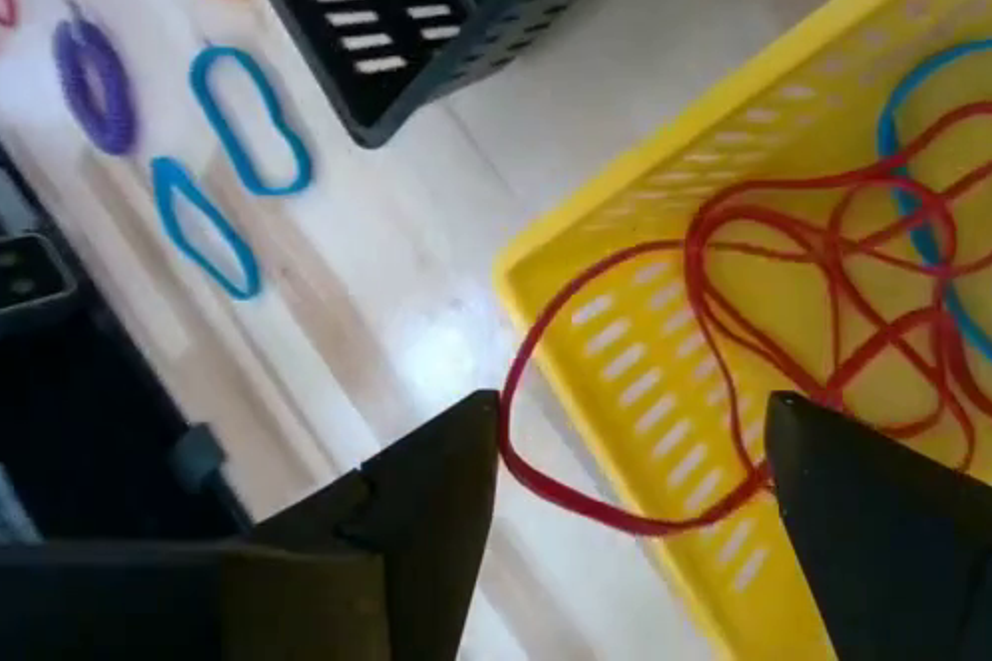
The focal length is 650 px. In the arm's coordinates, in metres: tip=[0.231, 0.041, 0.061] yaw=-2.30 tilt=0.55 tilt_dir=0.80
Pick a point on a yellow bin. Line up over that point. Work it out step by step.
Yellow bin: pixel (630, 361)
Spot straight below the gripper: (760, 300)
Offset right in the picture ≈ -0.020 m
Offset up in the picture ≈ -0.008 m
Picture right, in the arm's axes = (cos(yaw), sin(yaw)) = (cos(-2.30), sin(-2.30)) = (-0.666, -0.746)
Picture up, in the arm's axes = (-sin(yaw), cos(yaw)) = (0.746, -0.666)
Move = offset right · picture right + offset up · picture up = -0.020 · (-0.666, -0.746) + (-0.008) · (0.746, -0.666) = (0.007, 0.020) m
Target = tip + move = (0.231, 0.041) + (0.007, 0.020) = (0.238, 0.061) m
Length of the move = √(0.007² + 0.020²) = 0.021 m
Lined up before the move (within 0.02 m)? 0.021 ≥ 0.02, so no
